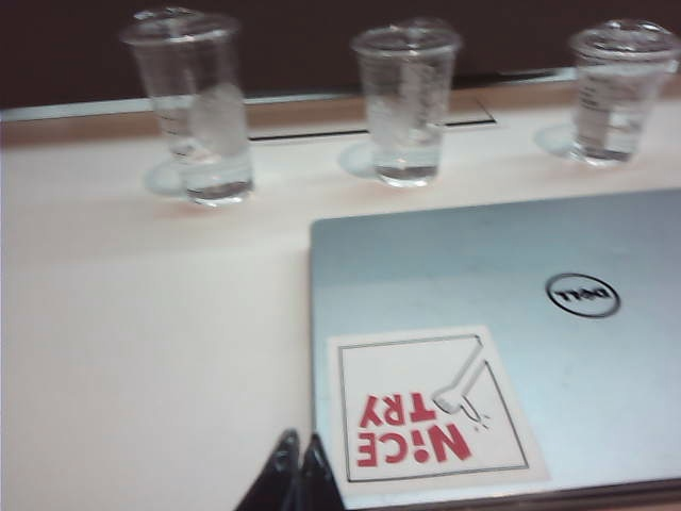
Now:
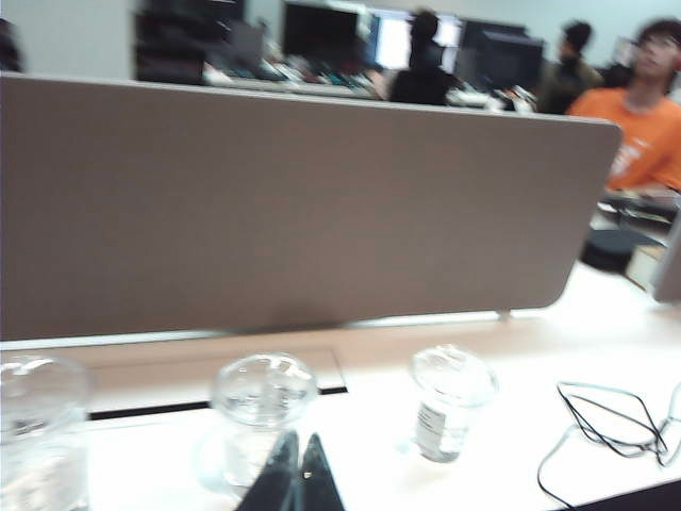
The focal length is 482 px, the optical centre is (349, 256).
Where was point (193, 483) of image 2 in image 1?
[343, 171]
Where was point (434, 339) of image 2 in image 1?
hidden
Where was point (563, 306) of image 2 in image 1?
out of view
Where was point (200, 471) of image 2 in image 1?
[350, 165]
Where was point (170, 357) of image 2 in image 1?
[315, 109]
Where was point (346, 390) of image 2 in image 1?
[494, 121]
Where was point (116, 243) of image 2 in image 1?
out of view
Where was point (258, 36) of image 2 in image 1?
out of view
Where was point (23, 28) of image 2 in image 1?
out of view
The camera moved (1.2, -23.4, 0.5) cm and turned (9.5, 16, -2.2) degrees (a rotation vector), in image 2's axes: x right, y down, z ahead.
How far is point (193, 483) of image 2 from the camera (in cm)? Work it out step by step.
Match in image 1: (343, 171)
Lens distortion: small
Corrected for the turn = (343, 171) rotated by (-9.5, -16, 2.2) degrees = (207, 248)
Disparity in y = 248 - 483 = -235 px
Pixels from centre = 248 - 256 = -8 px
Depth = (focal length · move down - pixels from centre · move ahead) / disparity = (482 · (-23.4) - (-8) · 0.5) / (-235) = (-11278.8 - (-4)) / (-235) = -11274.8 / (-235) = 48.0 cm
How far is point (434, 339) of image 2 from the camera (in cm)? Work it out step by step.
Match in image 1: hidden, so can't triangulate
Depth by eye ≈ 76.0 cm
